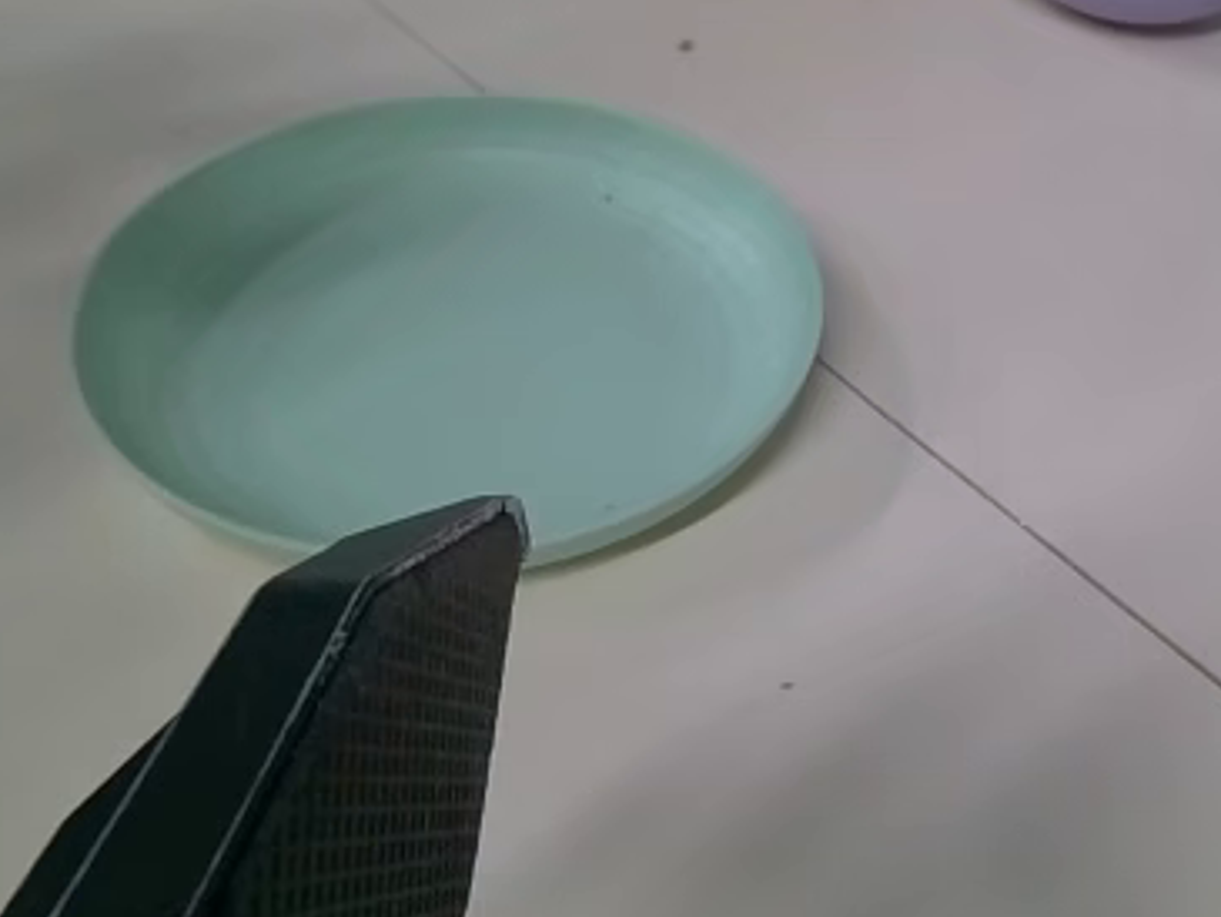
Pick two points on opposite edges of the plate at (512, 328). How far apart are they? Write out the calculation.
Physical size ~ 19.7 cm
Edge pixels: (79, 311), (818, 341)
Size in the image = sqrt((818 - 79)**2 + (341 - 311)**2) = 740 px
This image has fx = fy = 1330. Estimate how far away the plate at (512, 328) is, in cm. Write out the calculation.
Depth = focal length * physical size / size in the image = 1330 * 19.7 / 740 = 35.4 cm
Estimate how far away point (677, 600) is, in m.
0.312
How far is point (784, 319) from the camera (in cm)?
37.3
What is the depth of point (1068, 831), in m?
0.278
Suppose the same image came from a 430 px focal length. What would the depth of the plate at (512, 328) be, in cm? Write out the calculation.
Depth = focal length * physical size / size in the image = 430 * 19.7 / 740 = 11.4 cm
